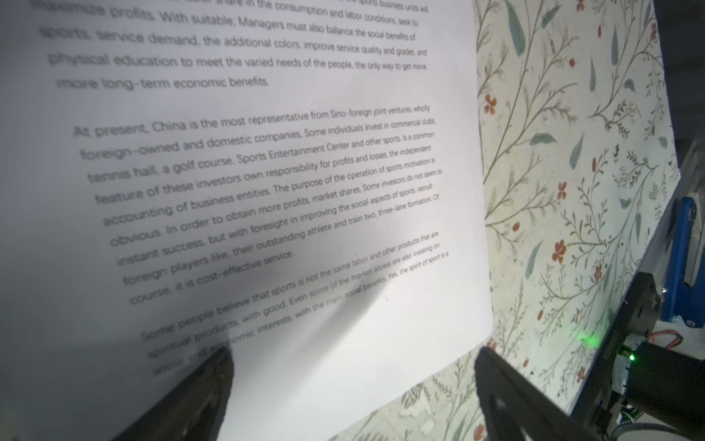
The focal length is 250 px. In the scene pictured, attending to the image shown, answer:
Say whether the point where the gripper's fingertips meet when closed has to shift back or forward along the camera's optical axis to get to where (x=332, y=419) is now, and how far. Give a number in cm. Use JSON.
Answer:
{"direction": "forward", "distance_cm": 2.6}

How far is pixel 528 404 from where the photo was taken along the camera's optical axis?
0.067 meters

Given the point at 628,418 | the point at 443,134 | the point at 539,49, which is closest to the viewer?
the point at 443,134

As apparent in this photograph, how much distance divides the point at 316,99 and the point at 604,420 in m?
0.381

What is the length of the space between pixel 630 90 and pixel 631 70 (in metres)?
0.017

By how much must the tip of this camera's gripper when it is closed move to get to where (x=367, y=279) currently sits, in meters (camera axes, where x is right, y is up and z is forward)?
(0.008, 0.023, 0.029)

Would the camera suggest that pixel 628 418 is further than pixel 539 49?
Yes

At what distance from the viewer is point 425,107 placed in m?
0.130

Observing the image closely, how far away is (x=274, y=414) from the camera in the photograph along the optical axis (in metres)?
0.107

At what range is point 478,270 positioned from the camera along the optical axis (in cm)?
16.0

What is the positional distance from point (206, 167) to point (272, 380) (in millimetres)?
85

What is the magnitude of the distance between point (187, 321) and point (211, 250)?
2.5 centimetres

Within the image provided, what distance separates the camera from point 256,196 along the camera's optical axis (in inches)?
3.82

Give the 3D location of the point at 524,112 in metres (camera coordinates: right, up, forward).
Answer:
(0.117, 0.069, 0.168)

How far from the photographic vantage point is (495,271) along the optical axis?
16.7 centimetres

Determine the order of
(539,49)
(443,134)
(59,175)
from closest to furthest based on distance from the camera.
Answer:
(59,175)
(443,134)
(539,49)

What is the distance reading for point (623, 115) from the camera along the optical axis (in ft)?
0.770

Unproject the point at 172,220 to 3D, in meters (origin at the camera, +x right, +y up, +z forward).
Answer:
(-0.063, 0.000, 0.086)

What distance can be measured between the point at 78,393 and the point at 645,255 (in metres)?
0.476

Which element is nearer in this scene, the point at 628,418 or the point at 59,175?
the point at 59,175

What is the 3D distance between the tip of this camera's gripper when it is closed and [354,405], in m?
0.049

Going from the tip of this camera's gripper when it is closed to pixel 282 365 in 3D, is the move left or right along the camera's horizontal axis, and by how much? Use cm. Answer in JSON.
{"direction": "left", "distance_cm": 3.0}

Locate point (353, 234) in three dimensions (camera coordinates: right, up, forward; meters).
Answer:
(0.000, -0.006, 0.117)

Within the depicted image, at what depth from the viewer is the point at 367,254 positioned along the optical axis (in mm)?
121

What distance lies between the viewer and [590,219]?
8.73 inches

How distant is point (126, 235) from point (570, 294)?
30.1 centimetres

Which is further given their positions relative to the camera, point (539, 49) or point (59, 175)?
point (539, 49)
